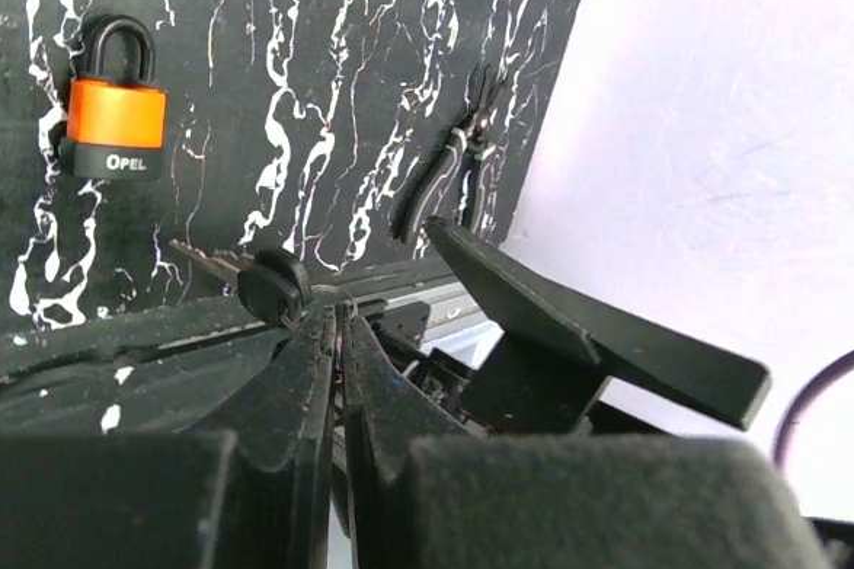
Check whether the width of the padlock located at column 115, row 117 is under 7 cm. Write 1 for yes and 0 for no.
1
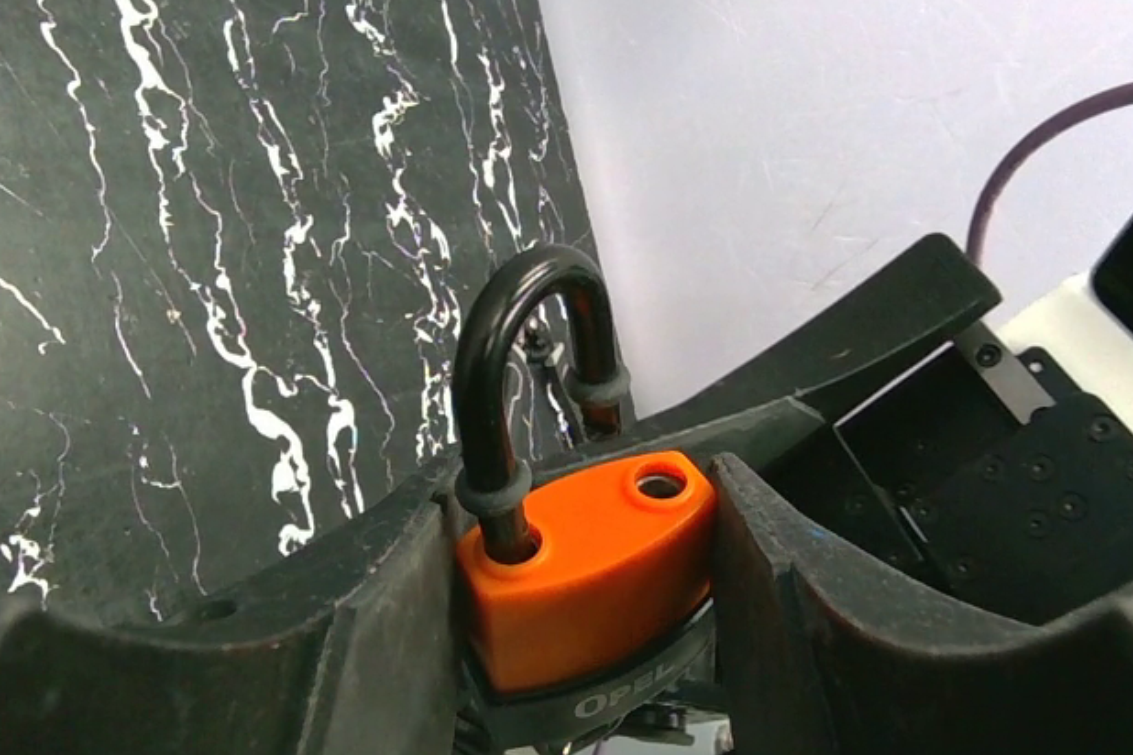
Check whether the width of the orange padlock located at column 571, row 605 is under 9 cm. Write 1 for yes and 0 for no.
1
